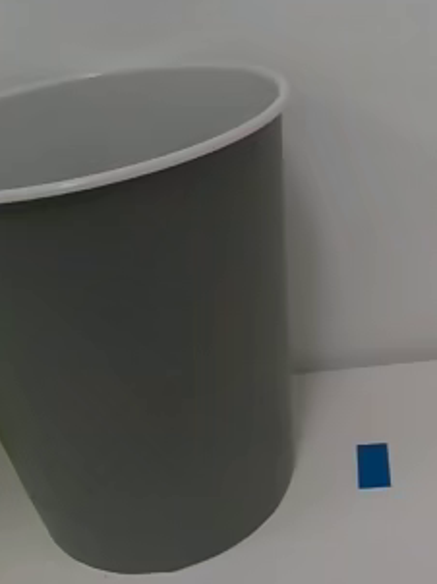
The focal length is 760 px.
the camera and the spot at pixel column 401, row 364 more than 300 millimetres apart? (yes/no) yes
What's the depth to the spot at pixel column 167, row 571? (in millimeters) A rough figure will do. roughly 414 millimetres
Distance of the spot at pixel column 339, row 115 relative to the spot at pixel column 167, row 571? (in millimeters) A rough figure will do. roughly 283 millimetres
